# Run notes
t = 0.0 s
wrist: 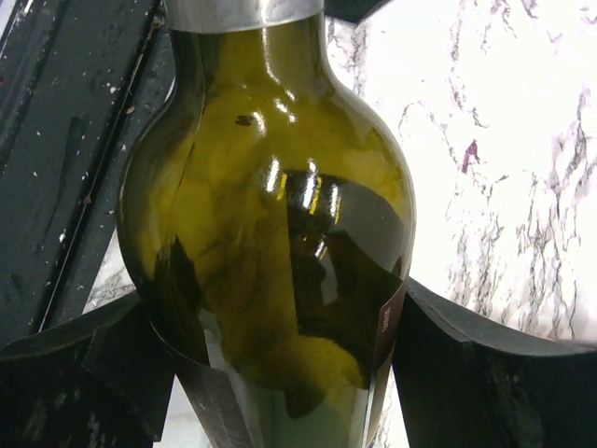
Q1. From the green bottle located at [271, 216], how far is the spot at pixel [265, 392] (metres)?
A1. roughly 0.046 m

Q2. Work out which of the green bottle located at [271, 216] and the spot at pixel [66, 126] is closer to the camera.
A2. the green bottle located at [271, 216]

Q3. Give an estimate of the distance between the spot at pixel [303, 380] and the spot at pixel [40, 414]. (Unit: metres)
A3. roughly 0.050 m

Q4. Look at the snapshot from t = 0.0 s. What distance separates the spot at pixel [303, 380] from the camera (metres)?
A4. roughly 0.083 m

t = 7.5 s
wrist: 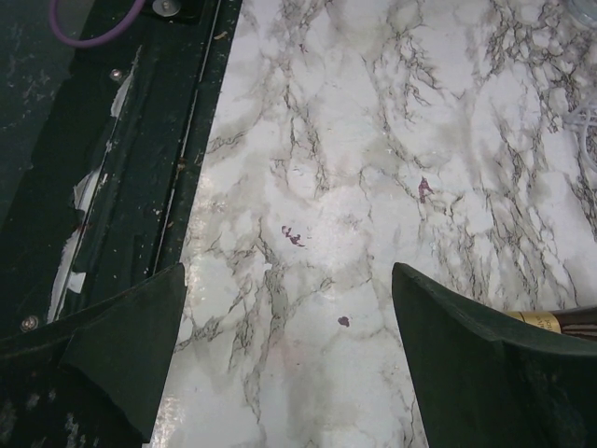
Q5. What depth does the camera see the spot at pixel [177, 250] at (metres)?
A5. roughly 0.306 m

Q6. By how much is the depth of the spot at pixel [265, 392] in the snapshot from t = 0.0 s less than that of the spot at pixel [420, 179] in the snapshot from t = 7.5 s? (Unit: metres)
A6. 0.264 m

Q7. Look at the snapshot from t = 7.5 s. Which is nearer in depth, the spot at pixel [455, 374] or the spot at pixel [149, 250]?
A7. the spot at pixel [455, 374]

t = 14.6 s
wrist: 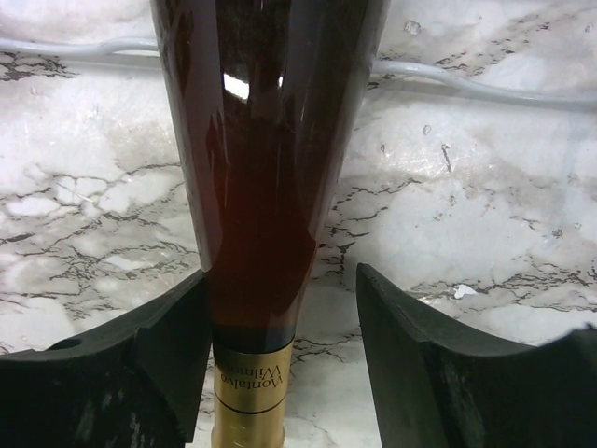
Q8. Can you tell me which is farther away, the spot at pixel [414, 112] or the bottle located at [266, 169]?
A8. the spot at pixel [414, 112]

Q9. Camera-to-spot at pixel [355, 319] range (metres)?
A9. roughly 0.161 m

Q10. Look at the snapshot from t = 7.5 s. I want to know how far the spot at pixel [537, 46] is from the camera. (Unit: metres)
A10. roughly 0.432 m

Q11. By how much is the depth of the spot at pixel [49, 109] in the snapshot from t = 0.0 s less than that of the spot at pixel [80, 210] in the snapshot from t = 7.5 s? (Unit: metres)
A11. 0.108 m

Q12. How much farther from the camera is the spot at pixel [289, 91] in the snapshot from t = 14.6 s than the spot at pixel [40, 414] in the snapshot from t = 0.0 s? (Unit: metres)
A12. 0.025 m

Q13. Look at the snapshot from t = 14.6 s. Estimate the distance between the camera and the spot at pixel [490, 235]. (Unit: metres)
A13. roughly 0.152 m

